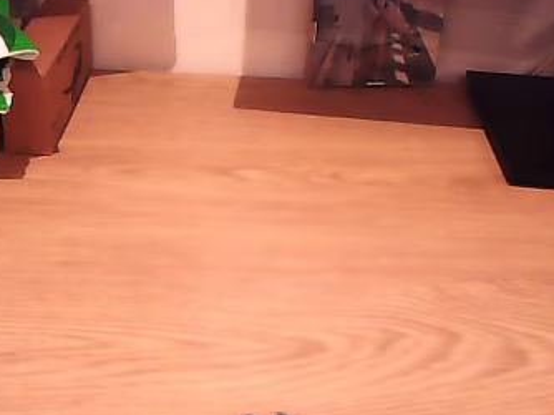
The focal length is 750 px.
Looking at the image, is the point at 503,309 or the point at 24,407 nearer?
the point at 24,407

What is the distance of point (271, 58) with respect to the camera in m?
0.609

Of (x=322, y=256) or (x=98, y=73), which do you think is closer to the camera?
(x=322, y=256)

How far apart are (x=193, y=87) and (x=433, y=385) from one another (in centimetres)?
34.2

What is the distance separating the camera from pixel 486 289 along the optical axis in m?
0.384

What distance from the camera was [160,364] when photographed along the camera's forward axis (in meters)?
0.316

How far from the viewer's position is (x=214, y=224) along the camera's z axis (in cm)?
41.7

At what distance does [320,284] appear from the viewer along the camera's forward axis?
1.237ft

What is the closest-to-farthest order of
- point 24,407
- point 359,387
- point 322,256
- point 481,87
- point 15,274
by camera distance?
point 24,407, point 359,387, point 15,274, point 322,256, point 481,87

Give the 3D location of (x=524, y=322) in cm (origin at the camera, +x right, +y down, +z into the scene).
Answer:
(11.9, 5.6, 36.3)

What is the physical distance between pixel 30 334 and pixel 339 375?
0.451 feet

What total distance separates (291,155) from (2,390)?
261 millimetres

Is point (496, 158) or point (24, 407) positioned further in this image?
point (496, 158)

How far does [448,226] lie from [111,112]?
0.250 metres

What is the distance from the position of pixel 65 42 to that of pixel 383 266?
26.2 cm

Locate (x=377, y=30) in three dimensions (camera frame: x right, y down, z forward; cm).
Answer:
(7.7, -13.5, 60.0)

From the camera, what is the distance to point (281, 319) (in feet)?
1.148

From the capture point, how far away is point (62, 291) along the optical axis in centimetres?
35.4

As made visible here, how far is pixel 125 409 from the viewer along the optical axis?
292 millimetres

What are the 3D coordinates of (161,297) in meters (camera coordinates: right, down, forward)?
(-0.056, 0.044, 0.357)

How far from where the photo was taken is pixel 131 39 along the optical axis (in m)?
0.596

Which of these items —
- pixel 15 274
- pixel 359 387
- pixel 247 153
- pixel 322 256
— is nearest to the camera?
pixel 359 387

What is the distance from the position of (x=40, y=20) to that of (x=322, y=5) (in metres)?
0.206
